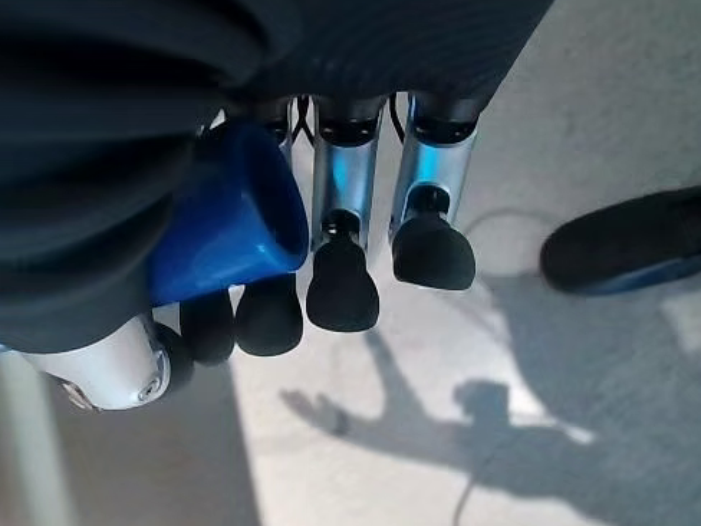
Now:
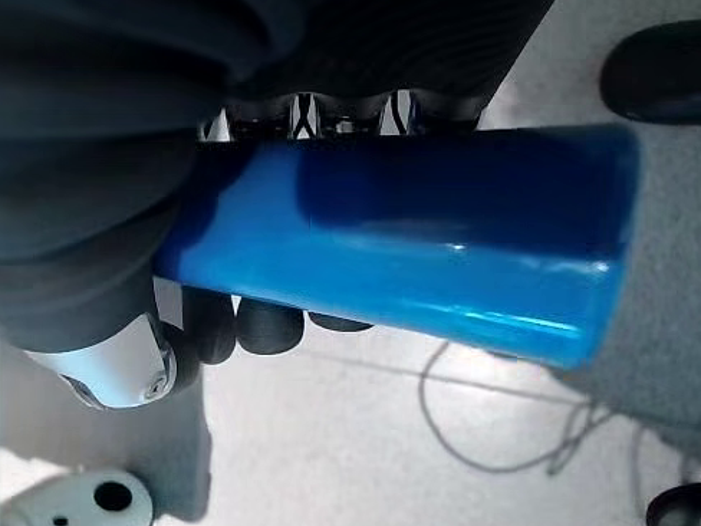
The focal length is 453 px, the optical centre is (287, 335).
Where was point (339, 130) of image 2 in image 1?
on the gripper
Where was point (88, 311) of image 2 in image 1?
on the gripper
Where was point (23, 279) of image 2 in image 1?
on the gripper
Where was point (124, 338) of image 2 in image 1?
on the gripper
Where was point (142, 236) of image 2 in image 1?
on the gripper
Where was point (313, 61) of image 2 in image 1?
on the gripper
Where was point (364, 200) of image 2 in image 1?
moved
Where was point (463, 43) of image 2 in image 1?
on the gripper
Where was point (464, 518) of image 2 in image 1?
out of view
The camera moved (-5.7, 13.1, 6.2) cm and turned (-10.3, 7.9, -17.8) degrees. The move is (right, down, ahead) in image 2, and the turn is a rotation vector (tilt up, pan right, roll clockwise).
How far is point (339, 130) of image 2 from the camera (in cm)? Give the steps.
Match in image 1: it moves with the camera, so can't triangulate
Depth ≈ 11.3 cm
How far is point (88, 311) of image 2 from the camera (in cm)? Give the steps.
Match in image 1: it moves with the camera, so can't triangulate
Depth ≈ 7.5 cm
